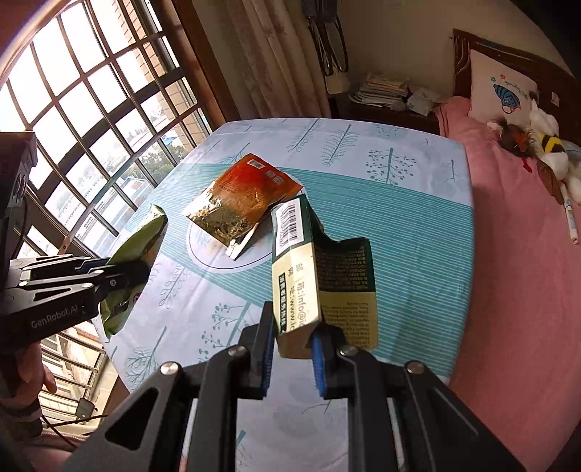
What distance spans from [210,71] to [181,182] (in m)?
0.531

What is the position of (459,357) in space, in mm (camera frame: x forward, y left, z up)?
(157, -171, -109)

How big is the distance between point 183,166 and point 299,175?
33.9 cm

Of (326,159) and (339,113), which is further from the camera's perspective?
(339,113)

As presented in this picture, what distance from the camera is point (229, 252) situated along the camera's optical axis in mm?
294

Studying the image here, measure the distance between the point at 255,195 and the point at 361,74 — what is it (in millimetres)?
1094

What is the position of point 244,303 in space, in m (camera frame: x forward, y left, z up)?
(0.247, 0.054, -0.062)

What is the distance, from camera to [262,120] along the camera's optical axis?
1.735ft

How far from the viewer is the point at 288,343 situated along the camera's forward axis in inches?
3.88

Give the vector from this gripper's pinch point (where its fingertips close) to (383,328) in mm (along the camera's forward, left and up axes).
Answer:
(64, -88, -40)

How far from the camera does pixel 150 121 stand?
574 millimetres

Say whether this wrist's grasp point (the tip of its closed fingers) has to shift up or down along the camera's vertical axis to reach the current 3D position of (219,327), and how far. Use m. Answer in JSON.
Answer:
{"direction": "down", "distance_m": 0.053}

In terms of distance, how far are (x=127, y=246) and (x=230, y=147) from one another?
16.69 inches

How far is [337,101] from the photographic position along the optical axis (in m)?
0.887

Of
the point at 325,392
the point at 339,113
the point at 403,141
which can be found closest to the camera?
the point at 325,392

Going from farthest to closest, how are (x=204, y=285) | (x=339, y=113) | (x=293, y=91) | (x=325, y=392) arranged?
(x=339, y=113)
(x=293, y=91)
(x=204, y=285)
(x=325, y=392)

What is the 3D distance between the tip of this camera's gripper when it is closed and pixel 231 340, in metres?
0.133

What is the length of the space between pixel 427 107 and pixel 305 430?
111.3 cm

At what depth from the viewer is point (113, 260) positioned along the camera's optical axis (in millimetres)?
128

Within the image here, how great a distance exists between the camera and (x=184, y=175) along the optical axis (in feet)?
1.528

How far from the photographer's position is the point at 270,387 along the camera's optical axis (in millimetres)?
188

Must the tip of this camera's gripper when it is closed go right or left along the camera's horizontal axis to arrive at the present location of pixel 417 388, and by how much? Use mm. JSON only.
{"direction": "right", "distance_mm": 40}

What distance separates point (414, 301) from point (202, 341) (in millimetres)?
239

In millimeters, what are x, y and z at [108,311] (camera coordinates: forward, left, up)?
(121, 139, -47)

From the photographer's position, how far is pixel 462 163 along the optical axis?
28.2cm

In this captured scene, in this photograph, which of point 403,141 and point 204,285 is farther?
point 403,141

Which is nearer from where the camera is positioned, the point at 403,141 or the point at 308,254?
the point at 308,254
